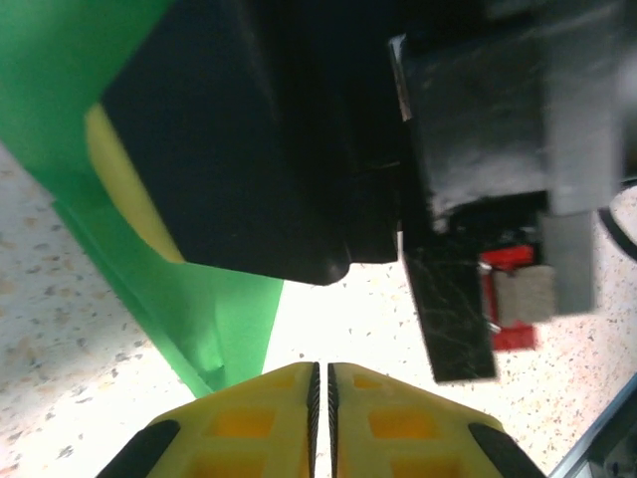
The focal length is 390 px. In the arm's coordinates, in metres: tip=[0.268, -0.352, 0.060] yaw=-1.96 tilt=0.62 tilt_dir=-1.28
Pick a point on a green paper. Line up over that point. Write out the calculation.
Green paper: pixel (206, 316)
Going straight down, the gripper lands at: (258, 325)
Error right in the picture: about -0.018 m
Error up in the picture: about 0.005 m
Picture right, in the arm's axes = (cos(yaw), sin(yaw)) = (cos(-1.96), sin(-1.96)) = (-0.379, -0.925)
Picture up, in the arm's axes = (-sin(yaw), cos(yaw)) = (0.925, -0.379)
Move = error right * picture right + error up * picture up = -0.018 * (-0.379, -0.925) + 0.005 * (0.925, -0.379) = (0.011, 0.015) m
Target = tip + move = (0.268, -0.352) + (0.011, 0.015) = (0.279, -0.337) m
Distance to move = sqrt(0.011^2 + 0.015^2) = 0.019 m
Lined up to begin with (within 0.02 m)? 0.019 < 0.02, so yes
